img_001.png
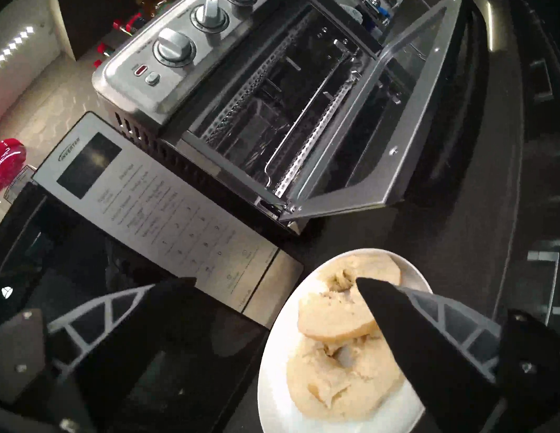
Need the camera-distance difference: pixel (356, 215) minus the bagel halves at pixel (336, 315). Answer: 5.2 inches
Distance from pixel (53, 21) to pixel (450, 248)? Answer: 30.9 inches
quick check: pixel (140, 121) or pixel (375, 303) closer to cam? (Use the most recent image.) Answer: Pixel (375, 303)
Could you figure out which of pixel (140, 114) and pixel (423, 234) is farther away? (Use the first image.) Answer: Pixel (140, 114)
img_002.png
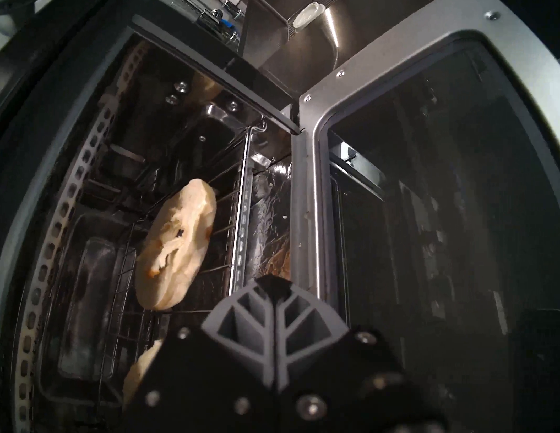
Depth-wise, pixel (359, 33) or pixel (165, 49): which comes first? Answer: Pixel (165, 49)
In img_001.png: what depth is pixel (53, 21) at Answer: 15.3 inches
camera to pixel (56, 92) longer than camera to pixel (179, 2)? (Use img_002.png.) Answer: No
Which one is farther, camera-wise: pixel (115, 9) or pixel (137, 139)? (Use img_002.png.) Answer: Pixel (137, 139)
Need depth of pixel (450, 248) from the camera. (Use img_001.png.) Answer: 7.3 inches
